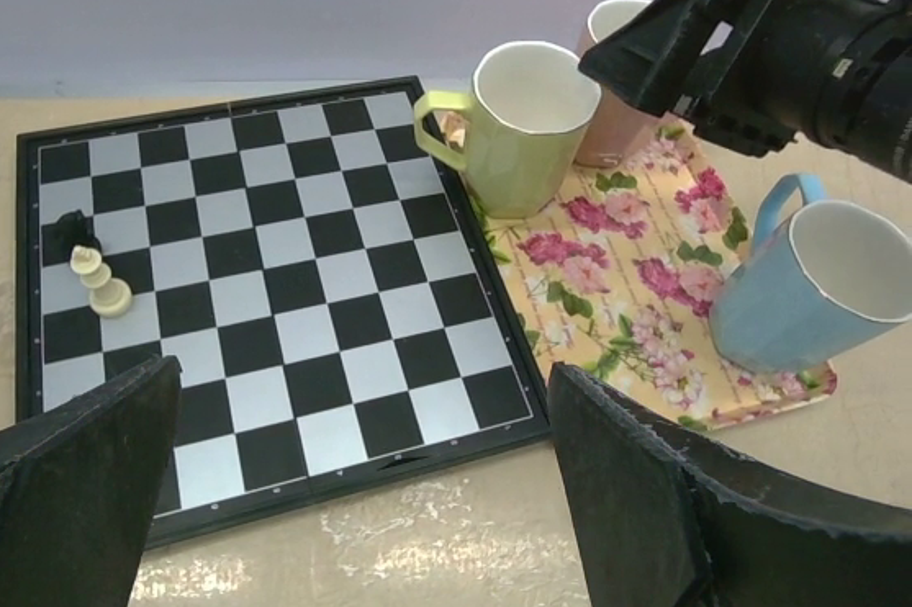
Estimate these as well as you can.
Reading the picture as a north-up map, is the light blue cup near <768, 332> further north than the yellow-green cup near <528, 110>?
1. no
2. yes
Answer: 1
Turned a quarter turn clockwise, would the light blue cup near <768, 332> sit above the yellow-green cup near <528, 110> in the picture?
1. no
2. yes
Answer: 1
If the light blue cup near <768, 332> started tipping sideways toward the yellow-green cup near <528, 110>, which side of the light blue cup near <768, 332>, left or right as the camera sees it, would need a brace?
1. left
2. right
Answer: 1
